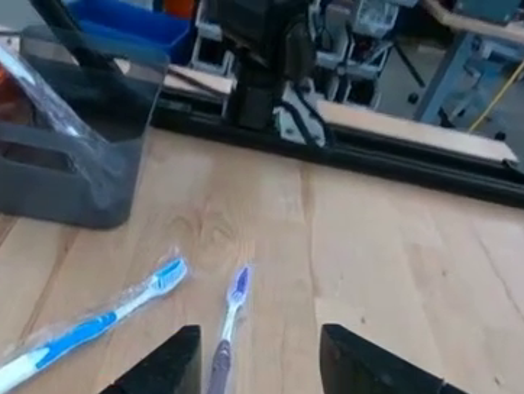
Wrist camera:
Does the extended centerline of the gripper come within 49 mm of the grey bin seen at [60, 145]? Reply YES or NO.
NO
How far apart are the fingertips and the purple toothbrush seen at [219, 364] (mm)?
191 mm
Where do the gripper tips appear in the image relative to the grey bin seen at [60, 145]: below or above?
below
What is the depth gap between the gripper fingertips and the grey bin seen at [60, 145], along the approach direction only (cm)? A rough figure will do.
22 cm
